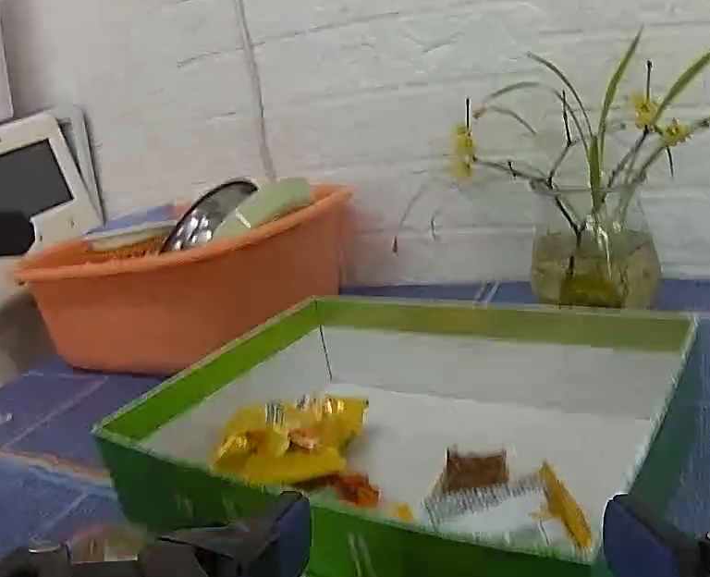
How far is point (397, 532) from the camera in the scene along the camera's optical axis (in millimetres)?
235

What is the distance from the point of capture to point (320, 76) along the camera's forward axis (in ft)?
2.339

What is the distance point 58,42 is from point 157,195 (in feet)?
0.918

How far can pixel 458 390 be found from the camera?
46.0 centimetres

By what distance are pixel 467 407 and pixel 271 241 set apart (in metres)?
0.220

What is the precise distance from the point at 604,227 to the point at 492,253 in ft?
0.595

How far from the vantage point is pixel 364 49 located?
0.680m

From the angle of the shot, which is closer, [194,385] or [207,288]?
[194,385]

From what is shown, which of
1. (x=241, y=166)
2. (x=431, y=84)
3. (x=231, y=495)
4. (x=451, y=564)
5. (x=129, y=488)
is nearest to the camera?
(x=451, y=564)

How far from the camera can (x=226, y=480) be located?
0.289 metres

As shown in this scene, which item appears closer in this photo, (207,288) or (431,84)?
(207,288)

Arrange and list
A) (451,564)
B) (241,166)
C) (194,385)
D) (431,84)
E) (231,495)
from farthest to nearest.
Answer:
1. (241,166)
2. (431,84)
3. (194,385)
4. (231,495)
5. (451,564)

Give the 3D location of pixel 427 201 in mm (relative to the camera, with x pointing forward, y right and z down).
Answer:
(706, 74, -90)

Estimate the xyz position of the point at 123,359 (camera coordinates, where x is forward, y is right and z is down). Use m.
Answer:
(0.619, -0.219, 0.063)

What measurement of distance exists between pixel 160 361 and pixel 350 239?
0.266m

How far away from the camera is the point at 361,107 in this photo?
703mm

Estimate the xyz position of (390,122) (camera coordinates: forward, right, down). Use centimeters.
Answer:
(69.5, 3.4, -17.1)

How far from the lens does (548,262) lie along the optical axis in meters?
0.562

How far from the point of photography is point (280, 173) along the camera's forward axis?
0.775 meters

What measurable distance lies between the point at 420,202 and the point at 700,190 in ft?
0.927

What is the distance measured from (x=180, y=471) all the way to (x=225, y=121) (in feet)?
1.826

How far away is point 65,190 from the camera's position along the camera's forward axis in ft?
2.845

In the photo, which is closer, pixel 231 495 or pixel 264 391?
pixel 231 495
